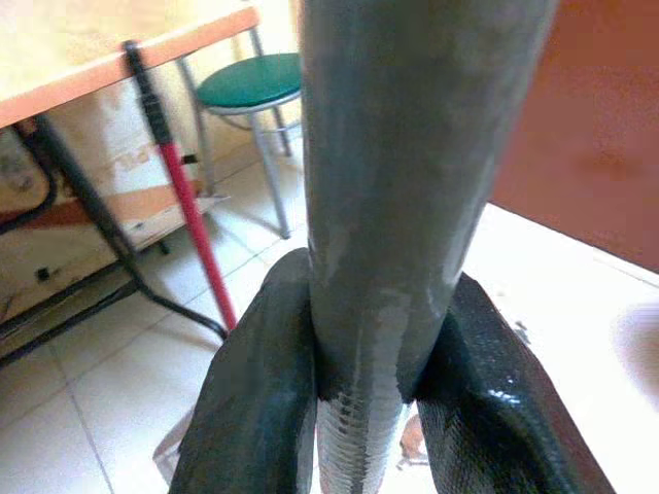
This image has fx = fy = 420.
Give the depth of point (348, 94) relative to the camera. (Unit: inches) 1.9 inches
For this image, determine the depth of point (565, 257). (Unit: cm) 103.2 centimeters
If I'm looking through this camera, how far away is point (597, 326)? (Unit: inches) 35.3 inches
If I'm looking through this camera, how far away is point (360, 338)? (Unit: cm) 5.9 centimeters
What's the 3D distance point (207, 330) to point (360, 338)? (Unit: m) 1.039 meters
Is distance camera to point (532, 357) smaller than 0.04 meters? no
